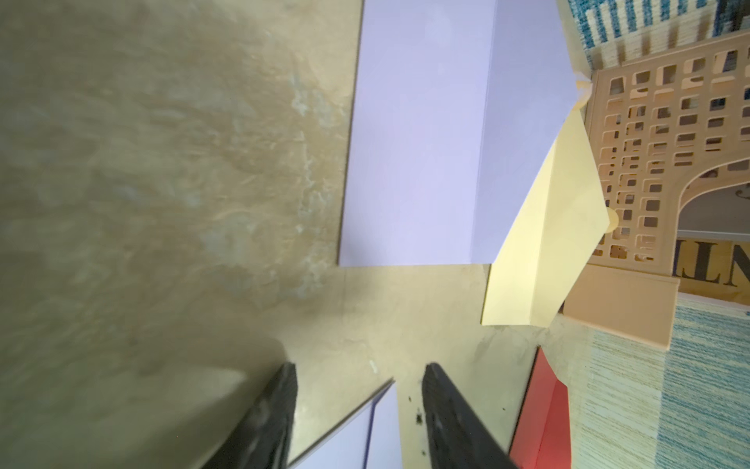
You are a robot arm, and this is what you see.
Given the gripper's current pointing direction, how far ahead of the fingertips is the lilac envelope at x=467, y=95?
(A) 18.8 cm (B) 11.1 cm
B
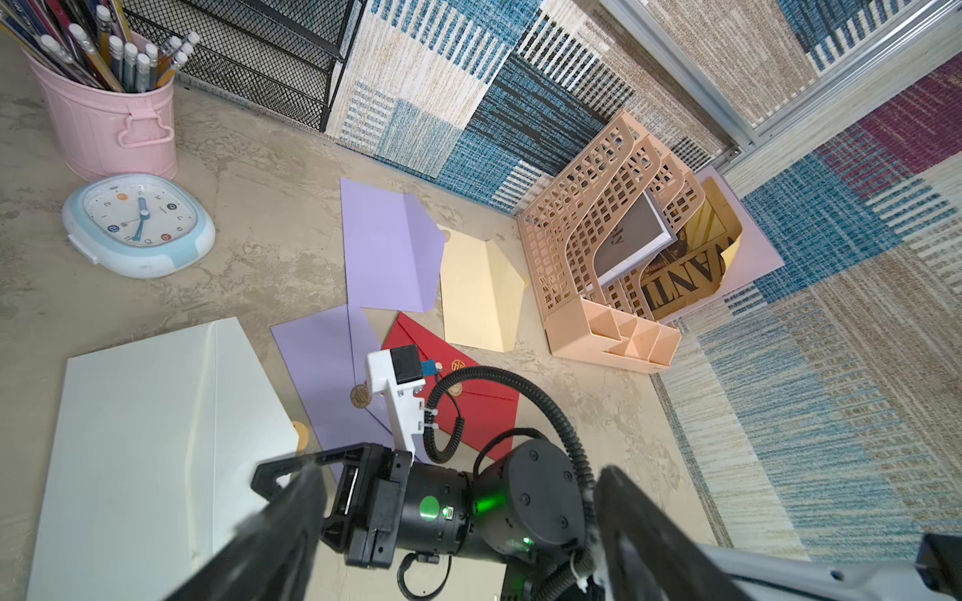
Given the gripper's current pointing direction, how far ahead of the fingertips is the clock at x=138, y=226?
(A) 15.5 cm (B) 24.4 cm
B
